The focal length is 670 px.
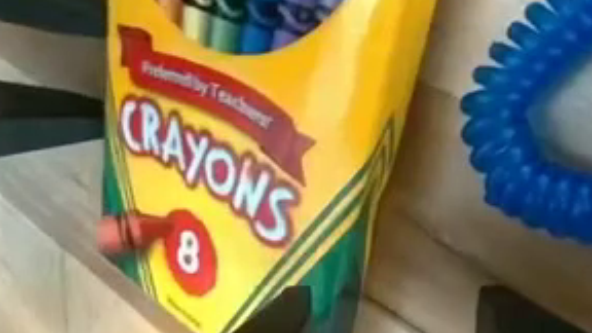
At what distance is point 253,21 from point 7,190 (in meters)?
0.14

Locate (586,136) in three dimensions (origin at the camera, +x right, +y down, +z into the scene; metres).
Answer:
(0.042, -0.004, 0.094)

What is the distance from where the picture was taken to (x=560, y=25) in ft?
0.29

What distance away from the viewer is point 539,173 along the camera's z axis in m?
0.09

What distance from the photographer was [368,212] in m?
0.10

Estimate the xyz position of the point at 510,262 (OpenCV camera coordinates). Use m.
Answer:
(0.035, 0.016, 0.106)

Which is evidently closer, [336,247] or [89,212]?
[336,247]

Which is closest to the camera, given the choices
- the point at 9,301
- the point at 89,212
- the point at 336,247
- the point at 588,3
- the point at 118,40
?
the point at 588,3

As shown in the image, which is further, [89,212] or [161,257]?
[89,212]

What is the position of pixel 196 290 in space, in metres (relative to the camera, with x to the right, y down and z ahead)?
(-0.019, 0.024, 0.127)

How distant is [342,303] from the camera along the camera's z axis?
109 mm

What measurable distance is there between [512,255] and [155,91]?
0.226 ft

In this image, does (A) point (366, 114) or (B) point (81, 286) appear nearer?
(A) point (366, 114)

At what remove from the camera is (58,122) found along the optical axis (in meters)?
0.17

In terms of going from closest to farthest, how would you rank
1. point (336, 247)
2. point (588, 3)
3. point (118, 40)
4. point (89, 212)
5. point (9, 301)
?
point (588, 3)
point (336, 247)
point (118, 40)
point (89, 212)
point (9, 301)

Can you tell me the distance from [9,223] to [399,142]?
0.504 feet

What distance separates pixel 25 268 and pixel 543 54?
18.4 centimetres

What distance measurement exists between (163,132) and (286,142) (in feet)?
0.10

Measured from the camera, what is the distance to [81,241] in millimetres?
194

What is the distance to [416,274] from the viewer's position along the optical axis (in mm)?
119

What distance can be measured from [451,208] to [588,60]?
0.109 ft

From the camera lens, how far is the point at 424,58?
0.11 m

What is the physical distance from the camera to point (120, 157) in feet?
0.45
